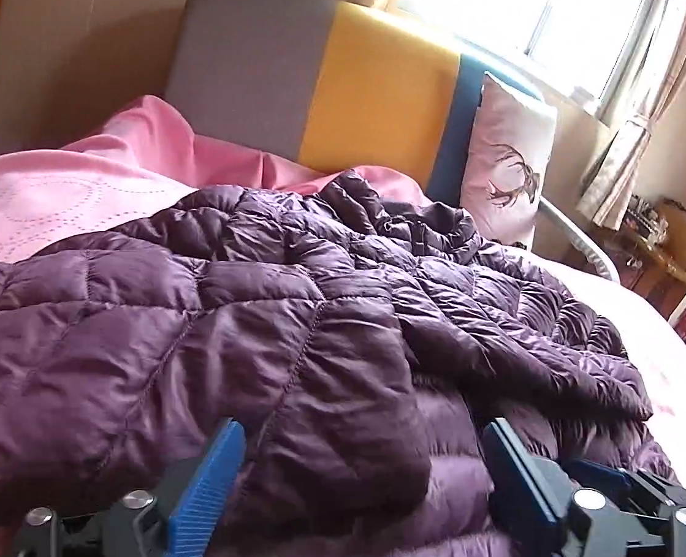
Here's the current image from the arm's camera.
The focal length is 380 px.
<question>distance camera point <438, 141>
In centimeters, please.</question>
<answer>Approx. 106.2 centimeters.</answer>
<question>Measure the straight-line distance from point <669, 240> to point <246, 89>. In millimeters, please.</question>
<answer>Approx. 2406 millimeters.</answer>
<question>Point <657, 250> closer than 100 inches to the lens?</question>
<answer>Yes.</answer>
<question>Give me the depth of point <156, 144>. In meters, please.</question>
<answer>Approx. 0.736 meters.</answer>
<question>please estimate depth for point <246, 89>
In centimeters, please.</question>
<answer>Approx. 86.8 centimeters.</answer>
